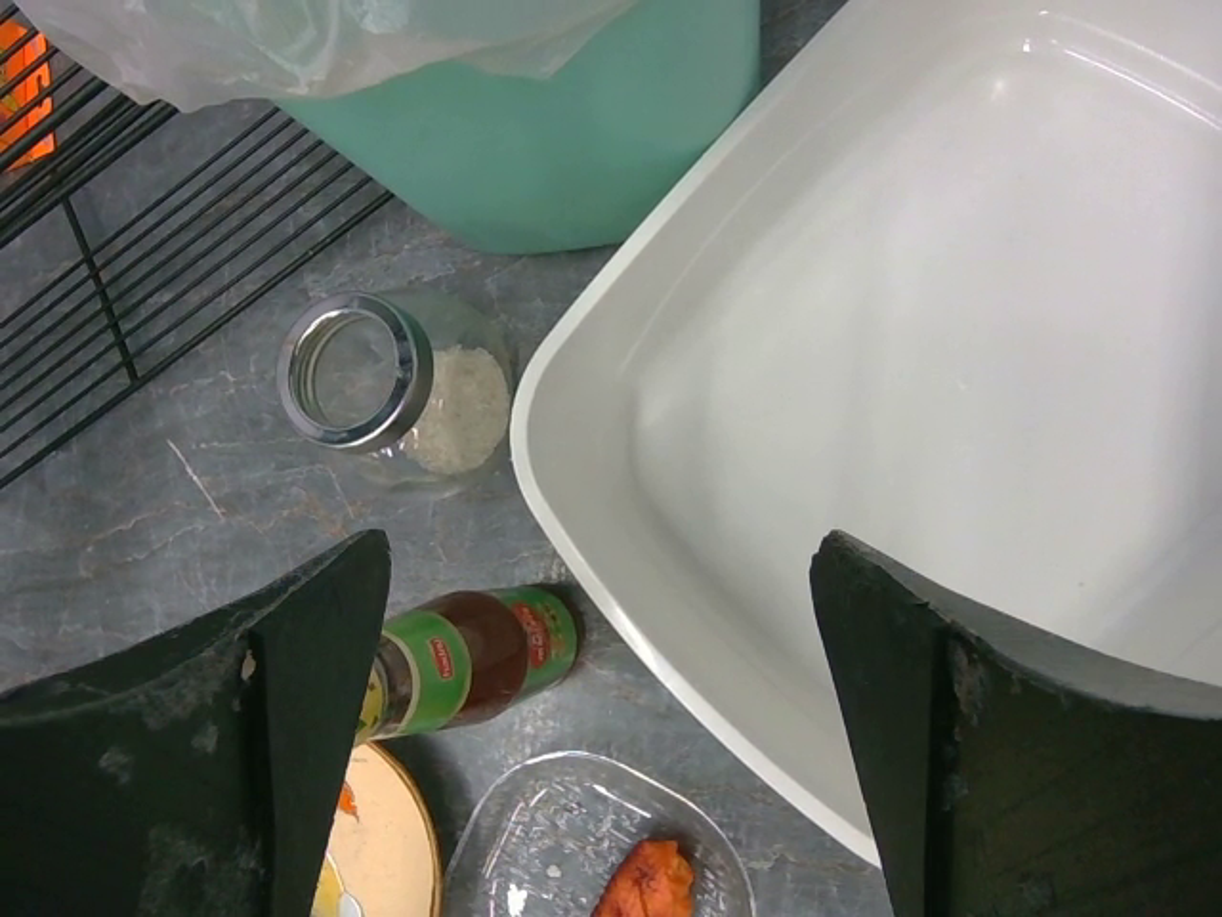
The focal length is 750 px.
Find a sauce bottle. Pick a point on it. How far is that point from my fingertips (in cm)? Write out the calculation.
Where the fingertips would meet: at (596, 551), depth ≈ 14.9 cm
Sauce bottle: at (468, 654), depth ≈ 26.3 cm
Forward = object depth - fingertip depth = 26.3 - 14.9 = 11.4 cm
Right of the fingertips ≈ -4.7 cm
Down from the fingertips ≈ 5.0 cm
Total distance = √(forward² + right² + down²) = √(11.4² + (-4.7)² + 5.0²) = 13.3 cm
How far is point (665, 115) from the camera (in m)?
0.282
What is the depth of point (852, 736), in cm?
12.7
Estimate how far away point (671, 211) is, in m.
0.310
